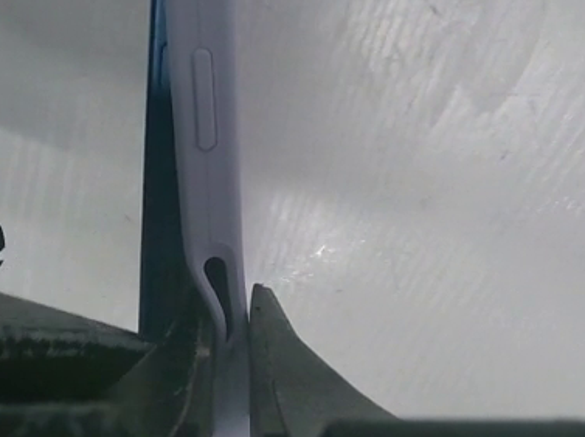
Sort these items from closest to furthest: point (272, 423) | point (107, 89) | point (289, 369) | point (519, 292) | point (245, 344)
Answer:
point (272, 423) < point (289, 369) < point (245, 344) < point (107, 89) < point (519, 292)

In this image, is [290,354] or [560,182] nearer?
[290,354]

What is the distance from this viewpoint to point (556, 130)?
0.19m

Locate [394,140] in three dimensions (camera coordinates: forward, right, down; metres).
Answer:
(0.186, 0.030, -0.023)

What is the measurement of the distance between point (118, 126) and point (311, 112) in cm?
5.8

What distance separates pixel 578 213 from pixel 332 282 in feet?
0.26

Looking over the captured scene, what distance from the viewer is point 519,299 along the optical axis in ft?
0.69

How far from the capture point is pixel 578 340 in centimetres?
21.6

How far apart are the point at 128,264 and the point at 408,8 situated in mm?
118

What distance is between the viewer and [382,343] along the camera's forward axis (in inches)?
8.45

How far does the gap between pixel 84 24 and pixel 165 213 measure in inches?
3.25

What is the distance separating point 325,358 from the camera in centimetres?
21.6

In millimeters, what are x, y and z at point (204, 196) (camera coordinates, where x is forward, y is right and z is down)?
(112, -17, -4)

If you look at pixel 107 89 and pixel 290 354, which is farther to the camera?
pixel 107 89

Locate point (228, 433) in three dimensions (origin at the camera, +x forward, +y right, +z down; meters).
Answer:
(0.132, -0.014, 0.047)

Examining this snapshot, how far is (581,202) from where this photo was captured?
0.642 feet

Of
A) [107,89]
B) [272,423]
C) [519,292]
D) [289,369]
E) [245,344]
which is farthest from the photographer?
[519,292]

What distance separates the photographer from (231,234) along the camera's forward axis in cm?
11.6

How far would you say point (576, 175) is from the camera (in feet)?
0.63

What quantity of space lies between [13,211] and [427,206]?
13.3 cm

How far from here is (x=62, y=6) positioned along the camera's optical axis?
167 mm

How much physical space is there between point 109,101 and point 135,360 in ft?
0.35

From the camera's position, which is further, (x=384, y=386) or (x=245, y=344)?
(x=384, y=386)
